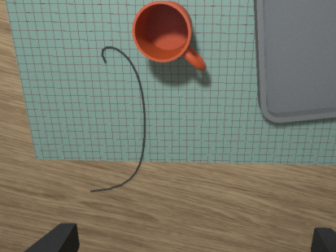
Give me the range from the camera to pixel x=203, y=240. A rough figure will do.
around 57 centimeters

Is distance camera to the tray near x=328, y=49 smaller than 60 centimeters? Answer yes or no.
yes

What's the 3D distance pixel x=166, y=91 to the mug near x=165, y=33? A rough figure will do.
around 8 centimeters

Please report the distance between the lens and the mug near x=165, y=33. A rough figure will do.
around 44 centimeters

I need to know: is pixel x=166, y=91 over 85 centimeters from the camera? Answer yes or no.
no

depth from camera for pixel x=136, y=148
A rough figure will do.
around 51 centimeters

